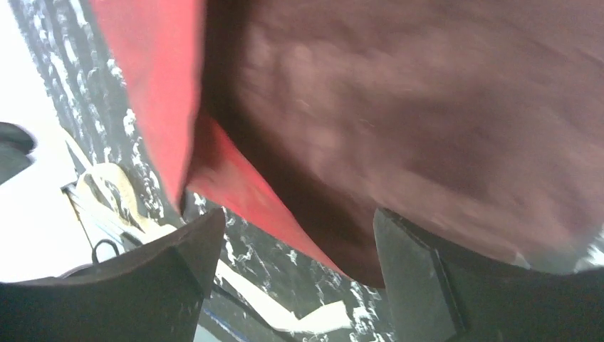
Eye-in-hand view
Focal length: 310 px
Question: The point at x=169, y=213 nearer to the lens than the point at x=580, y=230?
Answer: No.

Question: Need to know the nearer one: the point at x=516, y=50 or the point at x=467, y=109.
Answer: The point at x=516, y=50.

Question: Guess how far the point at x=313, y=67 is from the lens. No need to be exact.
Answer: About 190 millimetres.

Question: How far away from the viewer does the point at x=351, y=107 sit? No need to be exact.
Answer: About 192 millimetres.

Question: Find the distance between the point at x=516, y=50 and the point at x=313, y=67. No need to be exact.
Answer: About 105 millimetres.

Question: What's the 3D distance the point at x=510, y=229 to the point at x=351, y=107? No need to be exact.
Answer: About 117 millimetres.

